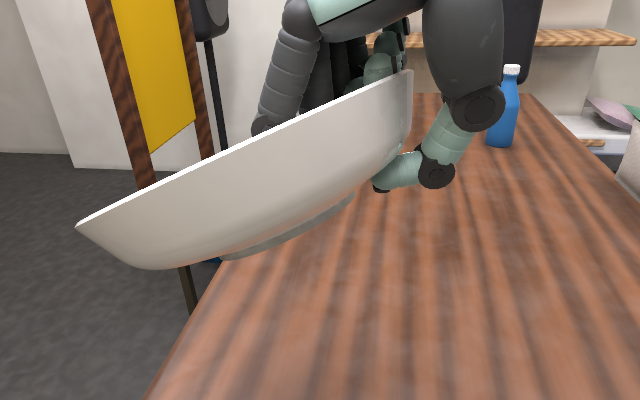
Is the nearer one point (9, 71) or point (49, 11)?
point (49, 11)

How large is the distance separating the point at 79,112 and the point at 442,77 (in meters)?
2.87

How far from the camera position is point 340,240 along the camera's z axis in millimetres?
661

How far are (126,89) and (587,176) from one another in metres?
1.04

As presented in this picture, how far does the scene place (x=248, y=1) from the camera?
6.834ft

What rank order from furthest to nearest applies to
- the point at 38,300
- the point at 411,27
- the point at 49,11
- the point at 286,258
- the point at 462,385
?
the point at 49,11
the point at 411,27
the point at 38,300
the point at 286,258
the point at 462,385

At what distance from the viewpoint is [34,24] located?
231.7 cm

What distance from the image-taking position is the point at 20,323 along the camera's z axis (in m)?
1.53

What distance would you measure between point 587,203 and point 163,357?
1279 millimetres

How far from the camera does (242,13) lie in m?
2.12

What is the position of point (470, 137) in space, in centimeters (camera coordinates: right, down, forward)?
(6.5, -2.7, 17.9)

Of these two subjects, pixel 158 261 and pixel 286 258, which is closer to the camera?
pixel 158 261

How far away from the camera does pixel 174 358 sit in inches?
18.51

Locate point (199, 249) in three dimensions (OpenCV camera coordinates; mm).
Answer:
(-44, 18, 153)

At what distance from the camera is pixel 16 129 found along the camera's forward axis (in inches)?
116.36

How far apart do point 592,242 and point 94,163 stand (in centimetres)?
281.9

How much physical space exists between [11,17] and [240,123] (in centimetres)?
159.2

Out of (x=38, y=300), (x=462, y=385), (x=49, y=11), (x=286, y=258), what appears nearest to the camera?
(x=462, y=385)

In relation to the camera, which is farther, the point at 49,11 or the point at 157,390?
the point at 49,11

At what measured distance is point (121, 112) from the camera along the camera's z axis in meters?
1.05

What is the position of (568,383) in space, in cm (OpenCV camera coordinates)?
(25.3, 18.7, 42.4)

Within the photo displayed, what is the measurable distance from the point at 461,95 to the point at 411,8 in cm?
3.7

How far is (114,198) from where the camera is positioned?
7.764ft
